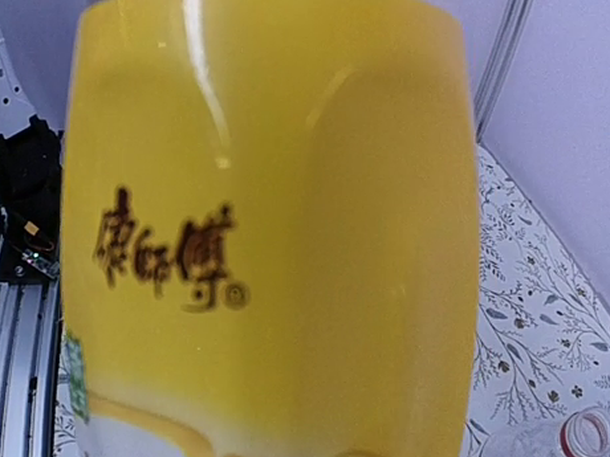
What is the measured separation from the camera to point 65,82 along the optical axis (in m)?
0.60

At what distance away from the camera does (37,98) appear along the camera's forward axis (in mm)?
606

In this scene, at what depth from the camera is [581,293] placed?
578 millimetres

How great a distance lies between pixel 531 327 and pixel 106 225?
0.58 metres

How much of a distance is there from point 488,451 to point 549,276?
29.9 centimetres

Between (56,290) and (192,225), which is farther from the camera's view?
(56,290)

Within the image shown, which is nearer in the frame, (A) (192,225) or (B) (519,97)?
(A) (192,225)

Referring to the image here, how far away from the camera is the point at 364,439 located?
4.9 centimetres

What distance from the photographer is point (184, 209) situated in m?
0.05

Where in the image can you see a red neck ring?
(569, 441)

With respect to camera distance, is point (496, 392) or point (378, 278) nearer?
point (378, 278)

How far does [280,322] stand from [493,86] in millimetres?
873

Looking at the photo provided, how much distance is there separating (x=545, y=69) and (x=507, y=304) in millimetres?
413

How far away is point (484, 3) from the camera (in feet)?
2.24

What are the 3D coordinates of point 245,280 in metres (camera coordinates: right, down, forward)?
(-0.006, 0.005, 0.045)

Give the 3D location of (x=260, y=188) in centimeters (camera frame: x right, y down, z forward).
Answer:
(-0.4, -0.4, 4.5)

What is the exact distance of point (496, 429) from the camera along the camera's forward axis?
16.42 inches

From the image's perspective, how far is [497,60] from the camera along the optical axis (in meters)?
0.75
